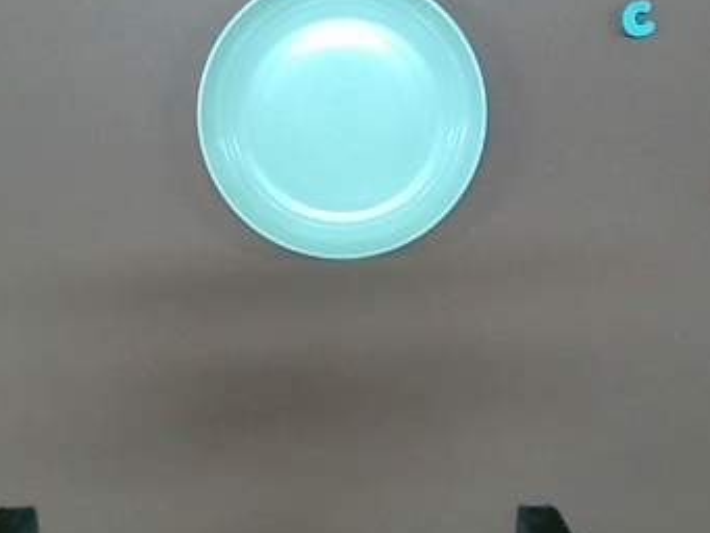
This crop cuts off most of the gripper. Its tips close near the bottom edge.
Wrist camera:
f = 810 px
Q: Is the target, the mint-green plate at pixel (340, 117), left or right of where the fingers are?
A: Right, I think.
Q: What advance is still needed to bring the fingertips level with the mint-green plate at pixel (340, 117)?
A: 0.415 m.
